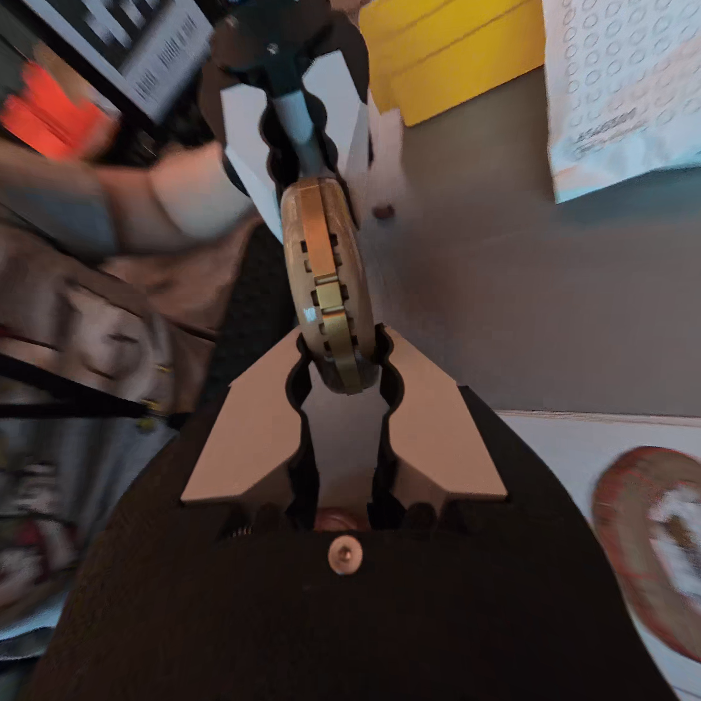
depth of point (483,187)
23.5 centimeters.
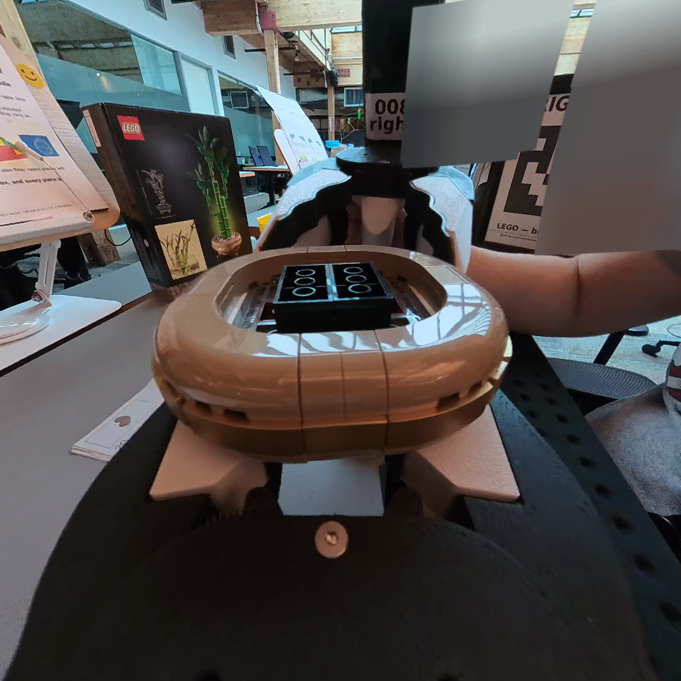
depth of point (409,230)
18.9 centimeters.
